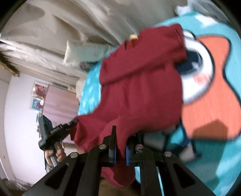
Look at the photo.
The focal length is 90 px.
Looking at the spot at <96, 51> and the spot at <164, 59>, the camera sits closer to the spot at <164, 59>.
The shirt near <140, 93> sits 0.203 metres from the camera.
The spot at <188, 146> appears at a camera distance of 0.107 metres.
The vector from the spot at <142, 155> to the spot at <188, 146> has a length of 0.104 metres.
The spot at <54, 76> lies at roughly 1.167 metres from the camera.
